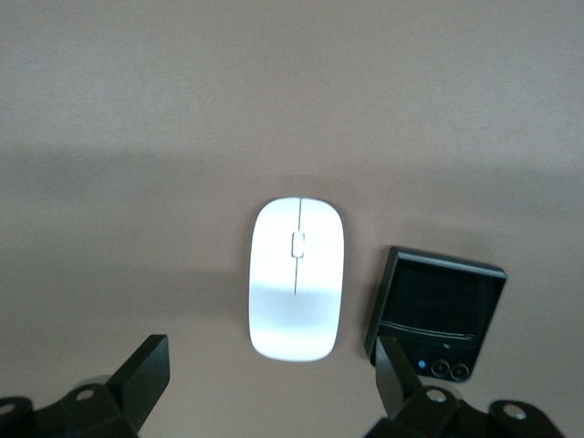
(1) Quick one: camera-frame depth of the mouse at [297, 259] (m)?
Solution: I'd estimate 0.211 metres.
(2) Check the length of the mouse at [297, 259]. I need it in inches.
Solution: About 4.3 inches, I think.
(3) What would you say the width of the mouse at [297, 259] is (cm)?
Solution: The mouse at [297, 259]: about 5.7 centimetres.
